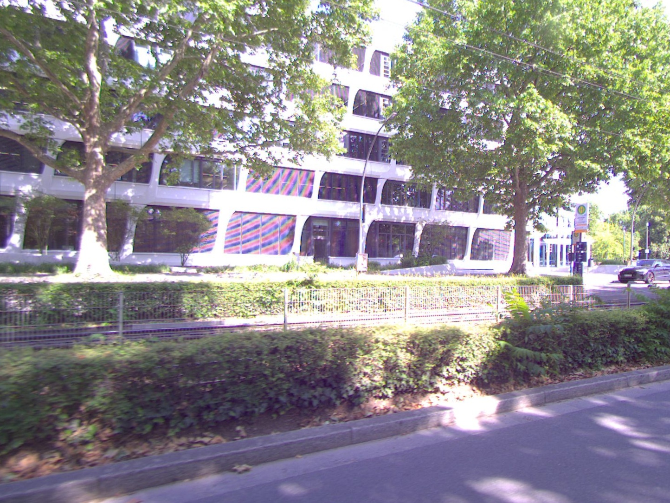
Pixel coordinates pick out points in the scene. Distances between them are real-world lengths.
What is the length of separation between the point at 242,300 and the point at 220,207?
23.9 m

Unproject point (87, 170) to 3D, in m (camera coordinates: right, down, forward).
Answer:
(-10.54, -3.33, 20.76)

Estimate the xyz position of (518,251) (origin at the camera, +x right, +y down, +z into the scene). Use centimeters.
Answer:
(1287, -4, 3106)

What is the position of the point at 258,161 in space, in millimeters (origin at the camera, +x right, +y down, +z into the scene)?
(-4218, -4803, 26012)

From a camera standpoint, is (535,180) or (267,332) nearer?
(267,332)

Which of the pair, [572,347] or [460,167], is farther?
[460,167]

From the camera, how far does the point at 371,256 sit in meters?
36.2

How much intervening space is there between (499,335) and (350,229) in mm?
33174

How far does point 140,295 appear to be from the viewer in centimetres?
1021

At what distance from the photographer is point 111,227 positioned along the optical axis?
87.9ft

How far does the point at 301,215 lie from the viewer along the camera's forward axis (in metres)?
36.4

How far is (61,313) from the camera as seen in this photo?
9.65m

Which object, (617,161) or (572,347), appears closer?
(572,347)

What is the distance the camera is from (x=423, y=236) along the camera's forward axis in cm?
3382

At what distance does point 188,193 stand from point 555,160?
2526 centimetres

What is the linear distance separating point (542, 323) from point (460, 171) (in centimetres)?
2549

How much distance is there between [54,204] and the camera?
997 inches

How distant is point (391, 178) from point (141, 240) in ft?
66.8

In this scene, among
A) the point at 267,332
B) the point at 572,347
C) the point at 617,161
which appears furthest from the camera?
the point at 617,161

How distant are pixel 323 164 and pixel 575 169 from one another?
19.3m

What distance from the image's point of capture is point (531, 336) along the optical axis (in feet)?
18.0

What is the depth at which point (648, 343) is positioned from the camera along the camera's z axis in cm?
635

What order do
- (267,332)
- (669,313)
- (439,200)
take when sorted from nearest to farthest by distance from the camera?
(669,313)
(267,332)
(439,200)
